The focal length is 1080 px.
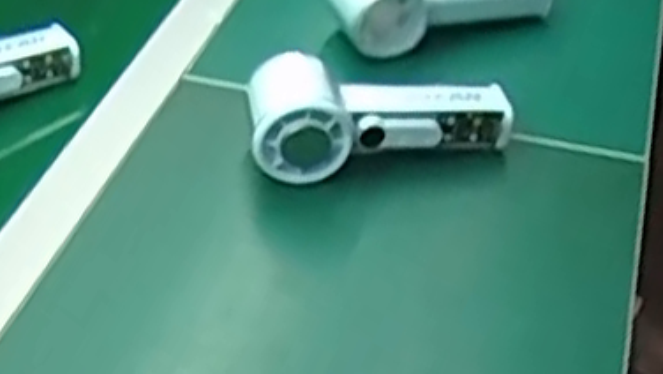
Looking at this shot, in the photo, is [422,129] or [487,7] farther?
[487,7]

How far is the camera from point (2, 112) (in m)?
0.723

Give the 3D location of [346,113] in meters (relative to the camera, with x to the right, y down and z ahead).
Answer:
(0.008, -0.042, 0.620)

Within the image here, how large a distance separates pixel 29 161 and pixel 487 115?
33.0cm

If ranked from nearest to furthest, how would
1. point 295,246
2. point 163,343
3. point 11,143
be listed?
point 163,343, point 295,246, point 11,143

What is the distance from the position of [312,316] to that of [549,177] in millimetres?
203

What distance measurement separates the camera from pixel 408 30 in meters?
0.751

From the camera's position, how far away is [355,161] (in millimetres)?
642

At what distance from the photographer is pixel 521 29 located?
2.770ft

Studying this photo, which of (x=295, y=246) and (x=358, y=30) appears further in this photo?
(x=358, y=30)

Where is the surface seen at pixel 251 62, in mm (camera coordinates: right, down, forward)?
(-67, -104, 900)

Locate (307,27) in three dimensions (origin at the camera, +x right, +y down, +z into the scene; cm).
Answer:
(-2.0, -13.5, 91.0)

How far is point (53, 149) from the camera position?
0.775 m

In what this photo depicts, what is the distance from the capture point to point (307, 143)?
2.029 ft

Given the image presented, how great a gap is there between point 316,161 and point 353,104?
4.5 cm

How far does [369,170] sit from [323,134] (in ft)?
0.140

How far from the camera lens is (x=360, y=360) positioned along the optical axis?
53.0 cm

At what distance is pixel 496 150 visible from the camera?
66.5cm

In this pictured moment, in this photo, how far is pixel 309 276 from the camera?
0.597m

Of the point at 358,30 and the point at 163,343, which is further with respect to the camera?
the point at 358,30

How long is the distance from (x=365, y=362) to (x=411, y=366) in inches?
0.88

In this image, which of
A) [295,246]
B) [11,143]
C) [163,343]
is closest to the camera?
[163,343]

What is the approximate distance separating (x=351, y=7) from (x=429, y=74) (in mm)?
139
